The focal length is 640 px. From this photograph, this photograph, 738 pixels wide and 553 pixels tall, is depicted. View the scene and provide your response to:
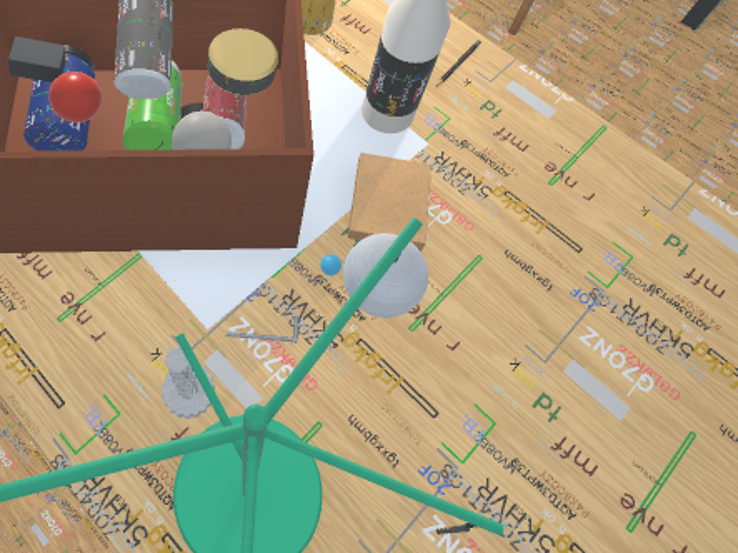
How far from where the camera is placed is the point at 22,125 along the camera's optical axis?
81.2 cm

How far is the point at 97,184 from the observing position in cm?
62.2

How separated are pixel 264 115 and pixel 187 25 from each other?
0.533 ft

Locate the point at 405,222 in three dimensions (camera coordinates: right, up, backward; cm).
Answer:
(4.5, 7.1, -83.4)

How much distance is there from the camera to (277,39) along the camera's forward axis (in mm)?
862

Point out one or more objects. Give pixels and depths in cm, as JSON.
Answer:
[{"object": "bottle", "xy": [410, 40], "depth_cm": 74.3}, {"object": "box", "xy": [37, 59], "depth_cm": 72.4}, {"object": "can", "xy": [242, 62], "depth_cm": 72.9}]

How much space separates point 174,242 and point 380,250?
42.6cm

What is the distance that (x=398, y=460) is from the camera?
747 mm

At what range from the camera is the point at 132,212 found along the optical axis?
0.69m

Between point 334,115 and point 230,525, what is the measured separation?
546 mm

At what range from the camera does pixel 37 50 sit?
0.73m

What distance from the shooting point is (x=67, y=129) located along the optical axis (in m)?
0.75

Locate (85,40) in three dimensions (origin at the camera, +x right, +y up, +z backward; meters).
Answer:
(-0.387, 0.324, -0.809)

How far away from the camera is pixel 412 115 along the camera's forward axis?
0.90m
